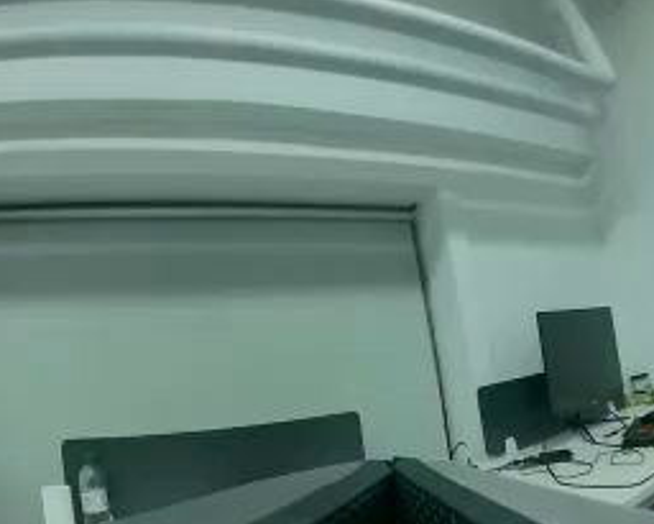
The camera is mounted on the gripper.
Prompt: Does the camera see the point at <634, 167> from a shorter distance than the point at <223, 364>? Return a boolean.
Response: false

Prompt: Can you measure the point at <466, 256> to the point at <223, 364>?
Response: 0.97 m

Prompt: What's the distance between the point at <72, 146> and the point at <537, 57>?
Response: 1.59 m

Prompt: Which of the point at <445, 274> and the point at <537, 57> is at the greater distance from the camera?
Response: the point at <445, 274>

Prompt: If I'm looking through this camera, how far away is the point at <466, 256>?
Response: 1.42 m

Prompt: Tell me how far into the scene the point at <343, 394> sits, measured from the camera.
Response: 1.35 m

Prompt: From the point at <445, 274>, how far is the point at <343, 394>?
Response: 0.59 m

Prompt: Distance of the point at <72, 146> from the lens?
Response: 1.19 m

